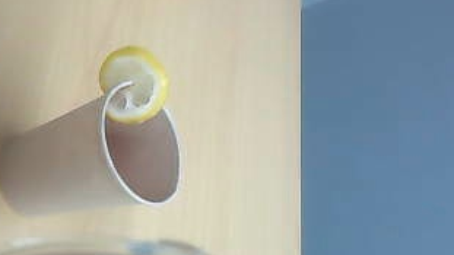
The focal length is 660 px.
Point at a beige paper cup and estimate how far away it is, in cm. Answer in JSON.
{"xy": [82, 161], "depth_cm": 35.7}
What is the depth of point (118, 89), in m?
0.372
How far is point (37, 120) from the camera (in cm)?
44.6
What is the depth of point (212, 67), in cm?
68.7
